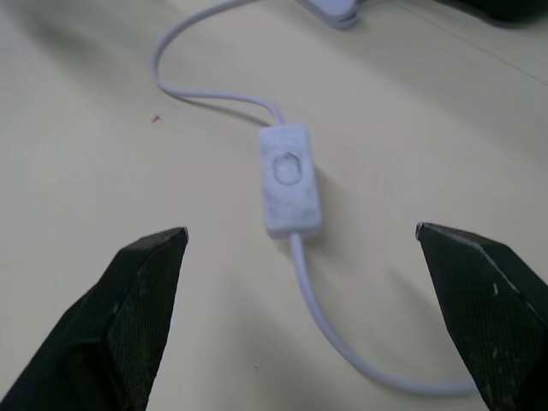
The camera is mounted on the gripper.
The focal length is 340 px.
Pick the farther one: pixel (370,324) or pixel (163,131).
pixel (163,131)
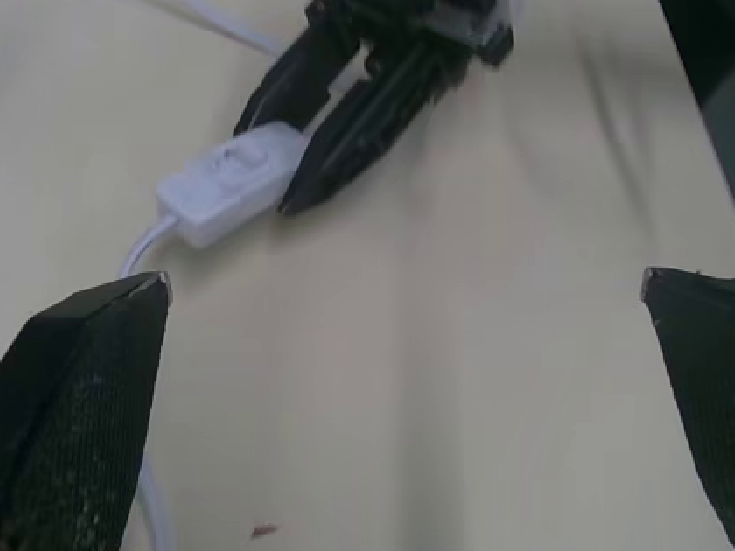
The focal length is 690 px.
Pick the farther one: pixel (520,165) or pixel (433,245).
pixel (520,165)
